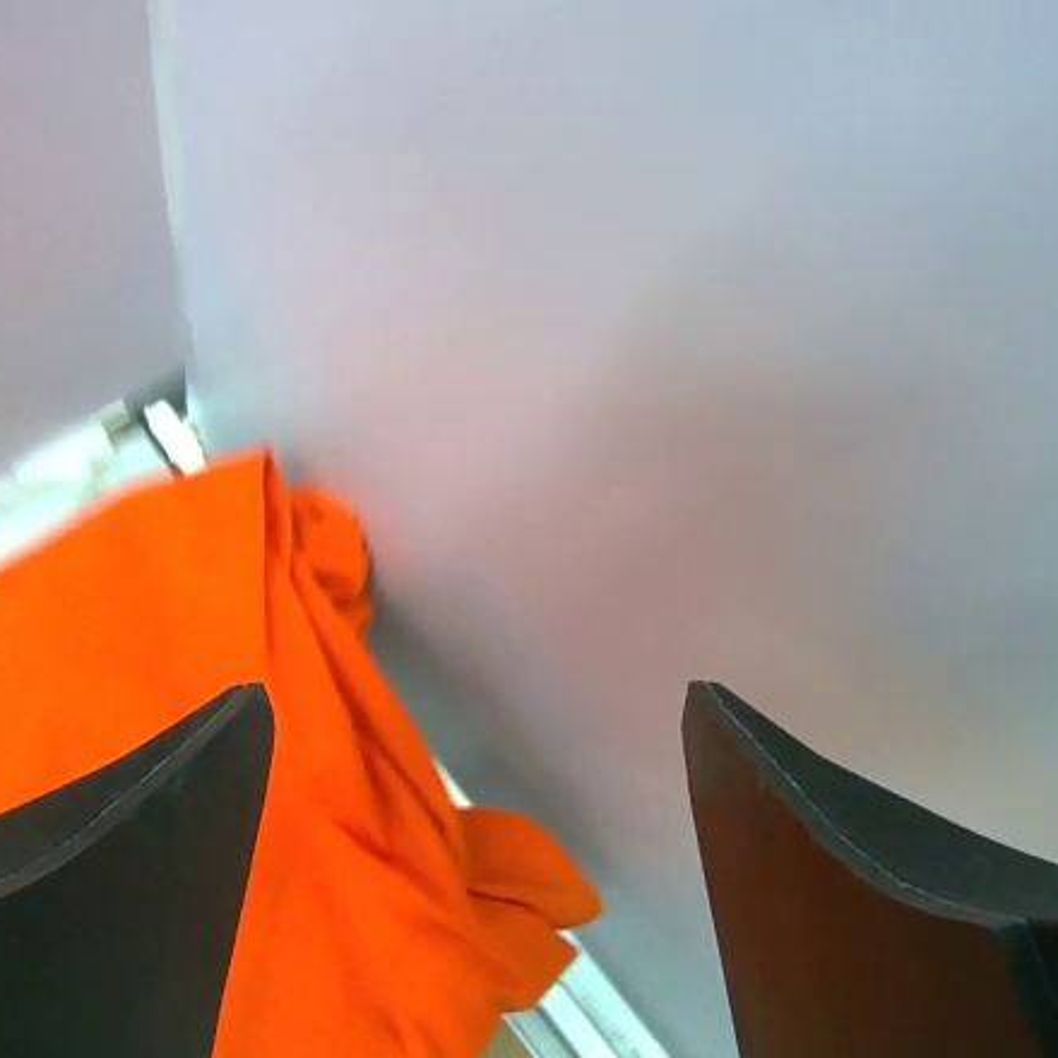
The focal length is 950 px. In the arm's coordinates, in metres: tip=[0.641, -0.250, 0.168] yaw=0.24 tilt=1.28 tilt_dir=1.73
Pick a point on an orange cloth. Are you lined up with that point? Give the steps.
Orange cloth: pixel (400, 914)
Spot straight below the gripper: (380, 820)
Gap right in the image: about 0.006 m
Gap up in the image: about -0.024 m
Image right, in the arm's axes = (cos(yaw), sin(yaw)) = (cos(0.24), sin(0.24)) = (0.971, 0.238)
Image up, in the arm's axes = (-sin(yaw), cos(yaw)) = (-0.238, 0.971)
Move = gap right * image right + gap up * image up = 0.006 * (0.971, 0.238) + (-0.024) * (-0.238, 0.971) = (0.012, -0.022) m
Goal = tip + move = (0.641, -0.250) + (0.012, -0.022) = (0.653, -0.272) m
Length of the move = sqrt(0.012^2 + (-0.022)^2) = 0.025 m
Lined up (within 0.02 m)? 0.025 >= 0.02, so no
